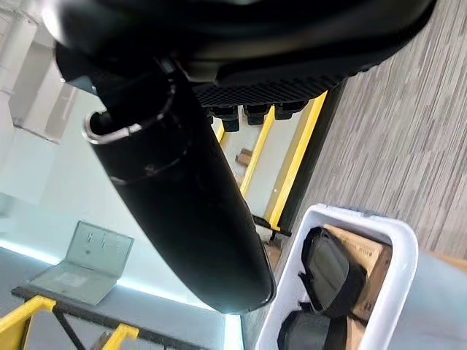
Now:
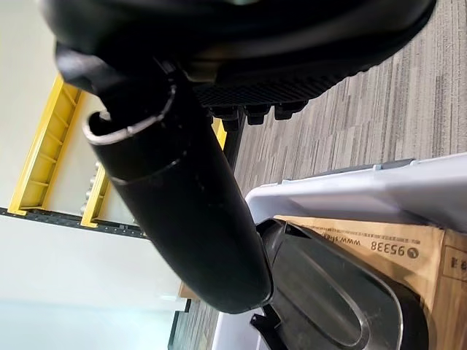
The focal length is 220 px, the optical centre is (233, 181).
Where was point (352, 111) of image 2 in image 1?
[434, 136]
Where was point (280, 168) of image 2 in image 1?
[357, 174]
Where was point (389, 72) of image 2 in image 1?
out of view
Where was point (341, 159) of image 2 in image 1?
[413, 179]
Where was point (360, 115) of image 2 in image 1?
[440, 141]
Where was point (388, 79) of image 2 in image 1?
out of view
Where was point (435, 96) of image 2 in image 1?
out of view
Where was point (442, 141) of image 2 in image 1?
out of view
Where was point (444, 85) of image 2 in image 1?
out of view
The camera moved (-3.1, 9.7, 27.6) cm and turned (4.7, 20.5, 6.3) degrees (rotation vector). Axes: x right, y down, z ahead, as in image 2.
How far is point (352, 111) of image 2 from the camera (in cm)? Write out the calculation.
Match in image 1: (434, 136)
Lens distortion: small
Without the rotation = (434, 136) rotated by (-4.7, -20.5, -6.3) degrees = (316, 148)
Parallax in y = 148 - 111 = 37 px
Pixels from centre = 148 - 181 = -33 px
Depth = (focal length * move down - pixels from centre * move ahead) / parallax = (220 * 9.7 - (-33) * 27.6) / 37 = (2134 - (-910.8)) / 37 = 3044.8 / 37 = 82.3 cm
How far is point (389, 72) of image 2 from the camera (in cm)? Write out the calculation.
Match in image 1: out of view, so can't triangulate
Depth ≈ 73.4 cm
